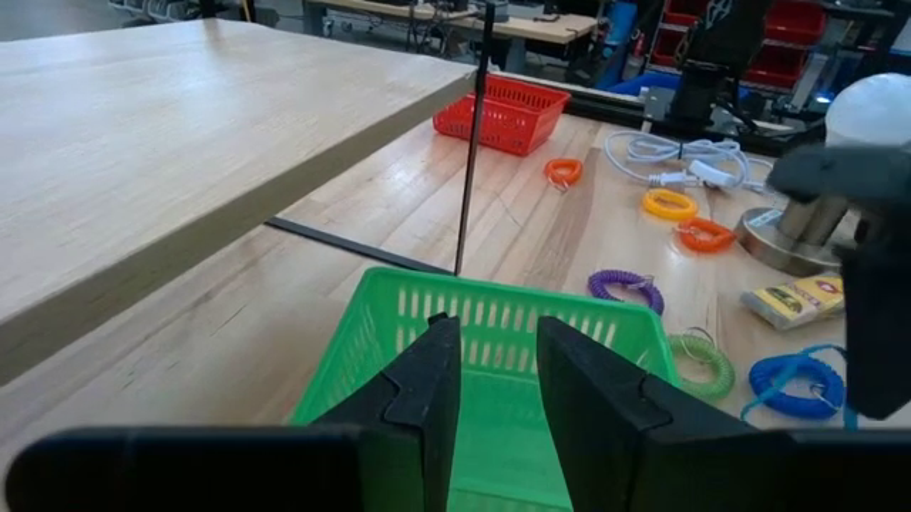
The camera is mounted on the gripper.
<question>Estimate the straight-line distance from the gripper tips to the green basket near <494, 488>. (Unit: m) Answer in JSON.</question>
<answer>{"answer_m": 0.085}</answer>
